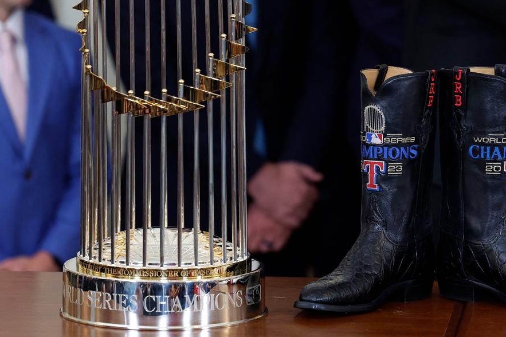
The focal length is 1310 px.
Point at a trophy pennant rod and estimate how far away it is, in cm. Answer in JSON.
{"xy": [147, 93], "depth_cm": 174.3}
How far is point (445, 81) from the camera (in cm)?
190.7
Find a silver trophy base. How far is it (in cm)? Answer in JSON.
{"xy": [163, 301], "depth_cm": 173.8}
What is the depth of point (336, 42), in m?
2.73
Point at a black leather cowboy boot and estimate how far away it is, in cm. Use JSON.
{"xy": [389, 199], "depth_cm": 185.4}
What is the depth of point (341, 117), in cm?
273.9
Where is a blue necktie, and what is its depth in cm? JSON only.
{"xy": [253, 46], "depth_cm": 269.3}
